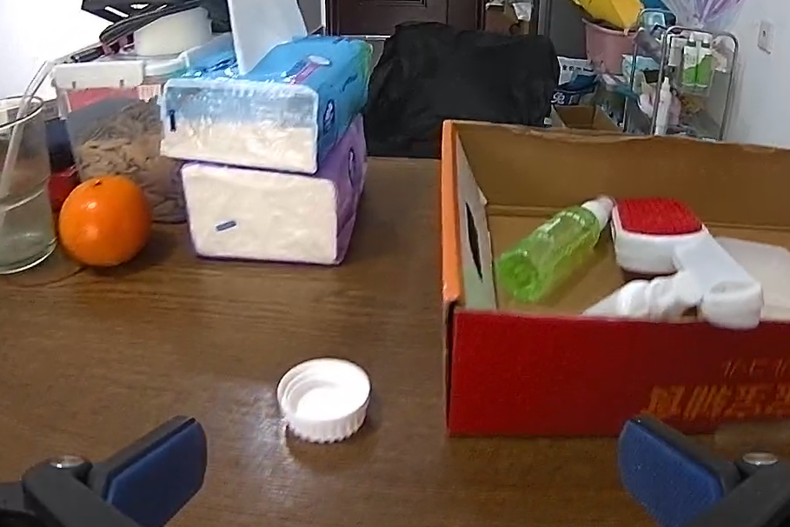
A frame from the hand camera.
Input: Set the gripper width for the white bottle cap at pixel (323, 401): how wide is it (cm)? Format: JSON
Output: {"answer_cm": 4.2}
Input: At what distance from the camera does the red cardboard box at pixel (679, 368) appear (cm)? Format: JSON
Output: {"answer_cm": 25.5}
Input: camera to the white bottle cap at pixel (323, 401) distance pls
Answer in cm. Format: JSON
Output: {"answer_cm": 28.4}
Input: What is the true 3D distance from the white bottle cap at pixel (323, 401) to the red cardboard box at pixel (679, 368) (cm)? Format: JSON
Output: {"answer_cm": 15.5}
